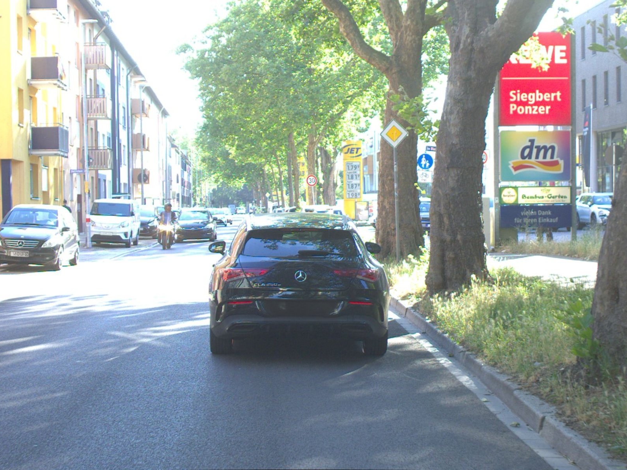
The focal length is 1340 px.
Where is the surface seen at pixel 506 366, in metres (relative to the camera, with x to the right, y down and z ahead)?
(1.70, 1.14, 11.80)

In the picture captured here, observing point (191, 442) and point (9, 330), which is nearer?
point (191, 442)

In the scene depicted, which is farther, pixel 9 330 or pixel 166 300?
pixel 166 300

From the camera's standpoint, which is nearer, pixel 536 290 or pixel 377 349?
pixel 377 349

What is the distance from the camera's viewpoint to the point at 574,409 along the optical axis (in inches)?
360

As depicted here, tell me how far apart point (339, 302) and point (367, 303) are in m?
0.26

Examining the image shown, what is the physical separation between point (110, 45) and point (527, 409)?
65.3m

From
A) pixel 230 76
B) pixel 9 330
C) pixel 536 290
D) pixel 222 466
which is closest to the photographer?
pixel 222 466

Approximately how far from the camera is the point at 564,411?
9227 mm

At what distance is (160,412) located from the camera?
32.4ft

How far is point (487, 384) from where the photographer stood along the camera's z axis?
1177 cm

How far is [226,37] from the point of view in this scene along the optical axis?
69.6 m

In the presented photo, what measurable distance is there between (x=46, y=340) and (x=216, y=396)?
5.17 meters

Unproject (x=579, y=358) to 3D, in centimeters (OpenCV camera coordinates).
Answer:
(209, 97, 1058)

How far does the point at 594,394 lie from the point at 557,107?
28.8m

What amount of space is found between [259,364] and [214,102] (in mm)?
67697

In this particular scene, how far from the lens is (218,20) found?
68747 millimetres

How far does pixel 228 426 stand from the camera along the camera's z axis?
930cm

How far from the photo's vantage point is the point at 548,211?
3724cm

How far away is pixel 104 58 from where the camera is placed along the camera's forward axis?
72.8 metres

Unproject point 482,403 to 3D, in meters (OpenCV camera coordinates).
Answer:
(1.32, 1.31, 10.49)

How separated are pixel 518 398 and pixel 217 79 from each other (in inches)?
2375

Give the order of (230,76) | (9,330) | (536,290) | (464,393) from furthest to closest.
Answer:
(230,76)
(536,290)
(9,330)
(464,393)
